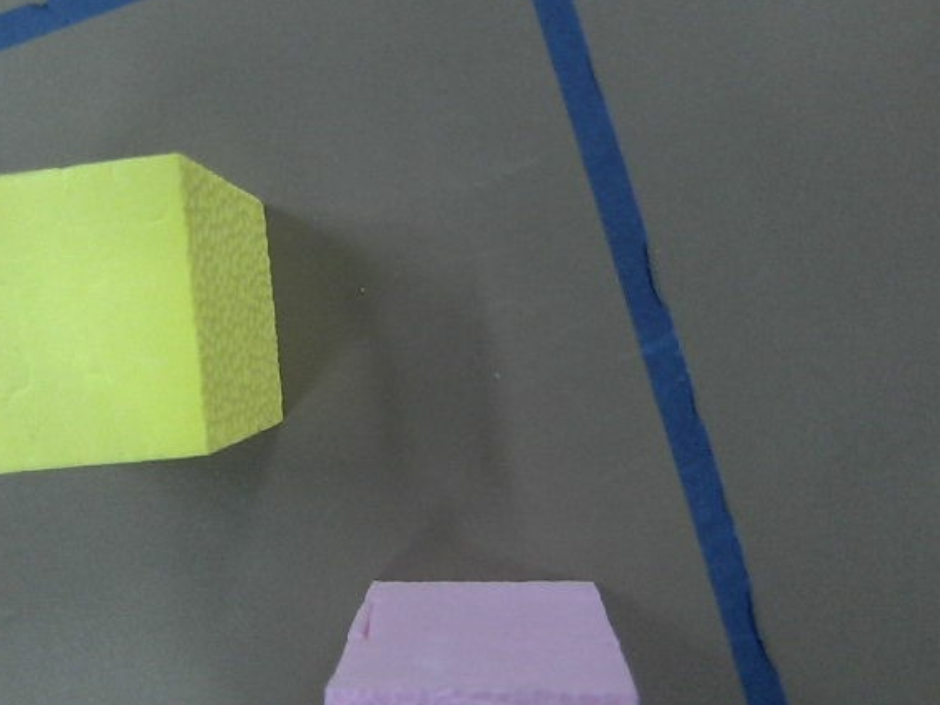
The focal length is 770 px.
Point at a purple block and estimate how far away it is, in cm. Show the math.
Pixel: (465, 667)
Edges: (338, 666), (626, 666)
Span in the image = 626 - 338 = 288 px
Actual span ≈ 5.7 cm
Depth = focal length · actual span / span in the image = 770 · 5.7 / 288 = 15.2 cm
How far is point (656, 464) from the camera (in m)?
0.20
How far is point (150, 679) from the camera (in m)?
0.22
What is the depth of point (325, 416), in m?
0.21
